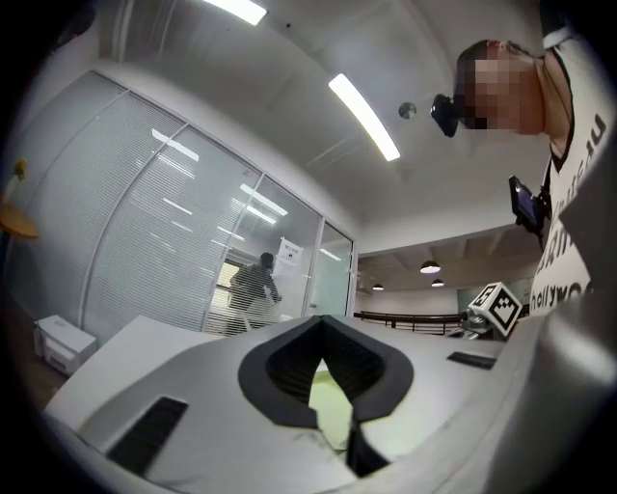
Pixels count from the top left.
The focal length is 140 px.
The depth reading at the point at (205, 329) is 96 cm.
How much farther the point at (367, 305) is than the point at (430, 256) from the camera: 160 cm.
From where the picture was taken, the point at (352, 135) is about 158 cm away.
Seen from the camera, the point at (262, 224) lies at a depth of 152 cm.
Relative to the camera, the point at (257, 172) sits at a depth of 156 cm.
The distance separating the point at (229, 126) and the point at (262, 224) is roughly 133 cm.
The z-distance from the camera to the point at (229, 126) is 135 cm.
